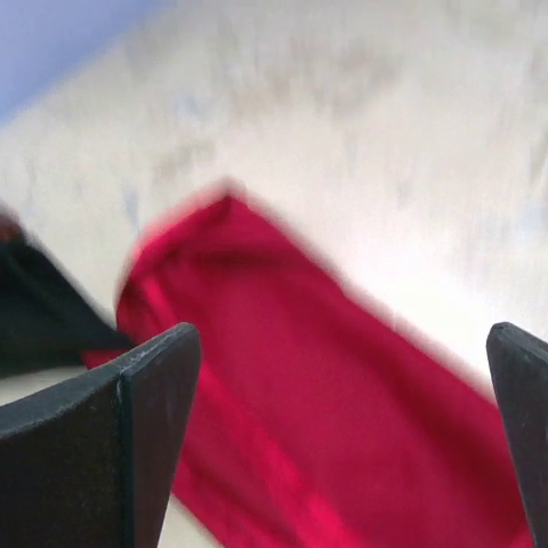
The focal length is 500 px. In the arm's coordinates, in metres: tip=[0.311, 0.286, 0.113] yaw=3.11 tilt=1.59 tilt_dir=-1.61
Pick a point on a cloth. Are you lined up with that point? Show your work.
Cloth: pixel (344, 453)
Where the gripper would land if it went straight down: (402, 441)
Error right in the picture ≈ -0.027 m
Error up in the picture ≈ -0.002 m
Picture right, in the arm's axes = (cos(yaw), sin(yaw)) = (cos(3.11), sin(3.11)) = (-1.000, 0.032)
Picture up, in the arm's axes = (-sin(yaw), cos(yaw)) = (-0.032, -1.000)
Move = error right × picture right + error up × picture up = -0.027 × (-1.000, 0.032) + (-0.002) × (-0.032, -1.000) = (0.027, 0.001) m
Target = tip + move = (0.311, 0.286) + (0.027, 0.001) = (0.338, 0.287) m
Length of the move = √(0.027² + 0.001²) = 0.027 m
Lined up (within 0.02 m)? 0.027 ≥ 0.02, so no
